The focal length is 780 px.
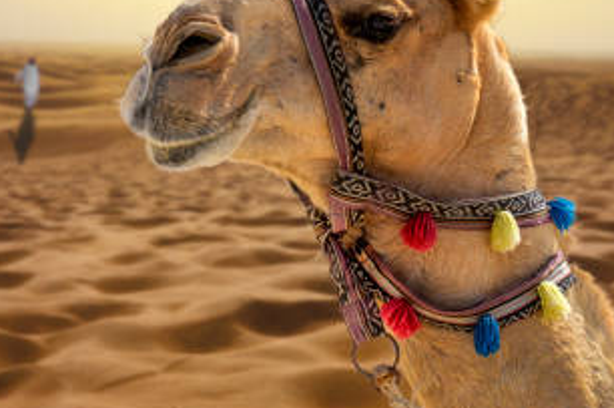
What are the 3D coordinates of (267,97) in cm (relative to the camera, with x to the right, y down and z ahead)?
(-7, -18, 131)

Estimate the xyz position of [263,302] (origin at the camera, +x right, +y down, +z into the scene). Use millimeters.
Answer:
(-309, 701, 5669)

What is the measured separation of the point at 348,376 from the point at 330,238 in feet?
10.1

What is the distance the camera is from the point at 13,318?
548cm

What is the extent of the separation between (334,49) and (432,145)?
24 cm

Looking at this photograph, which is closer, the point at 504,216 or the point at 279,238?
the point at 504,216

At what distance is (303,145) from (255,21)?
23 centimetres

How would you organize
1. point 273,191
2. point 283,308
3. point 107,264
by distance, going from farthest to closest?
point 273,191, point 107,264, point 283,308

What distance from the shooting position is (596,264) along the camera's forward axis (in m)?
6.38

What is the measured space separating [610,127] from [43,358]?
20047 mm

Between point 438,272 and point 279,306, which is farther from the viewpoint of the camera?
point 279,306

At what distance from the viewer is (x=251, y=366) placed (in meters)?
4.62

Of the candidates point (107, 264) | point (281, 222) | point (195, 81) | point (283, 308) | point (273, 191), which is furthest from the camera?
point (273, 191)

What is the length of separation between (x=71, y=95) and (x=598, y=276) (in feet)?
71.7

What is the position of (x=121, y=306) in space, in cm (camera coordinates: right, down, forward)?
(-136, 74, 579)

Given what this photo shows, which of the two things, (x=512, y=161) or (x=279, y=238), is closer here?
(x=512, y=161)

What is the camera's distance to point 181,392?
430 cm

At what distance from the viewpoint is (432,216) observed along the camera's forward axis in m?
1.35

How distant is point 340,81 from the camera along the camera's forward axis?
1326mm

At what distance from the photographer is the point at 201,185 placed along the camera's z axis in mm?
12489

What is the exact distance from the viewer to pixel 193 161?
4.16 ft

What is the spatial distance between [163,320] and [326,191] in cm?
417

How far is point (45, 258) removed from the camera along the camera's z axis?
7.29 meters
